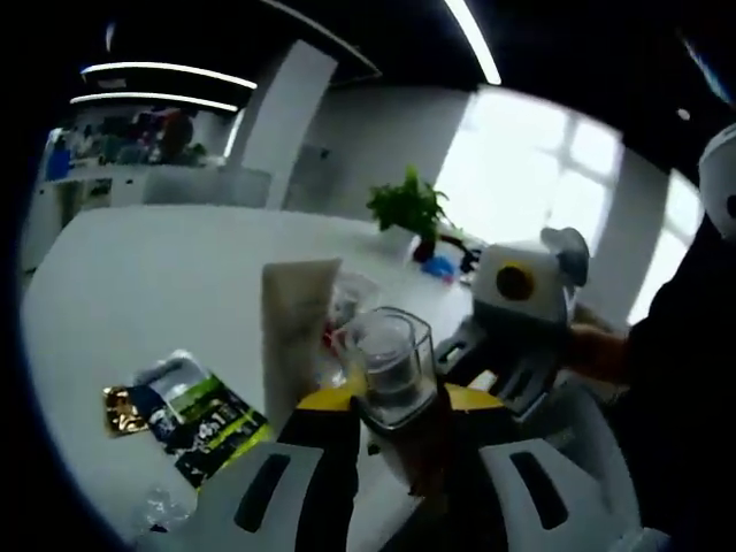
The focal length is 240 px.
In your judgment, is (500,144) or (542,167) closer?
(542,167)

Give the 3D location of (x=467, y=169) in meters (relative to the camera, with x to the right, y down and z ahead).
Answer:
(0.729, -1.080, 2.074)

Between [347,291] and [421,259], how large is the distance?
924 mm

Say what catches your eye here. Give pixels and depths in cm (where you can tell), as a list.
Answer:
- clear-capped bottle (390, 366)
- potted plant (411, 212): 94.5 cm
- wide white counter (138, 288)

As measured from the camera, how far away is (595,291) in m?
1.629

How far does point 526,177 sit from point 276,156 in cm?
256.3

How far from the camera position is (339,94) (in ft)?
8.486

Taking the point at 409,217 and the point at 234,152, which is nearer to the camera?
the point at 409,217

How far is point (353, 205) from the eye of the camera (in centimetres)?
270.7

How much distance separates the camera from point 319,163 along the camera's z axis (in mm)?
2834

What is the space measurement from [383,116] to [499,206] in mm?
1690

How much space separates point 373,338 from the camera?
0.088m

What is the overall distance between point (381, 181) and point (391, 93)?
118.0 cm

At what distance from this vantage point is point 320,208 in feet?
9.587

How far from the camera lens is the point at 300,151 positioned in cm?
292.1

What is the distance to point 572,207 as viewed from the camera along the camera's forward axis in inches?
65.21

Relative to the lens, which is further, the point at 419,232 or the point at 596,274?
the point at 596,274

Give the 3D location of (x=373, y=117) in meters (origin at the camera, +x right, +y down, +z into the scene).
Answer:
(-0.214, -1.971, 2.434)
